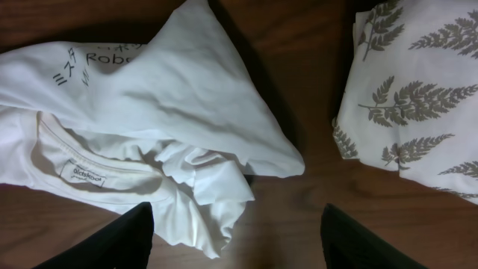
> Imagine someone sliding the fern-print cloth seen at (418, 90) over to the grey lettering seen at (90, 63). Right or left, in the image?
left
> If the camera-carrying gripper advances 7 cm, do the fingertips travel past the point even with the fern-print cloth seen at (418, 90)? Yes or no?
no
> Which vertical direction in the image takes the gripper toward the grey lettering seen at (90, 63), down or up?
up
